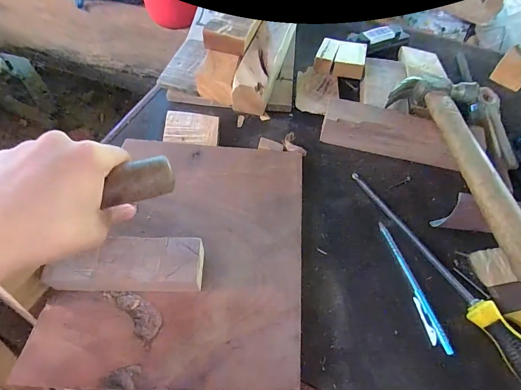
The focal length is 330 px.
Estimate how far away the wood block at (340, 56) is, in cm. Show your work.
Edge pixels: (315, 55), (365, 62)
True size across the line of sight: about 7.5 cm
Size in the image = sqrt((365 - 315)^2 + (62 - 55)^2) = 50 px
Depth = focal length * true size / size in the image = 330 * 7.5 / 50 = 49.5 cm
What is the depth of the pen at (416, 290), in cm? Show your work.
Edge pixels: (380, 221), (446, 354)
True size across the line of sight: about 15.2 cm
Size in the image = sqrt((446 - 380)^2 + (354 - 221)^2) = 148 px
Depth = focal length * true size / size in the image = 330 * 15.2 / 148 = 33.9 cm
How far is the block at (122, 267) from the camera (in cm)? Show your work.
Edge pixels: (44, 266), (203, 265)
True size across the line of sight: about 14.4 cm
Size in the image = sqrt((203 - 44)^2 + (266 - 265)^2) = 159 px
Depth = focal length * true size / size in the image = 330 * 14.4 / 159 = 29.9 cm
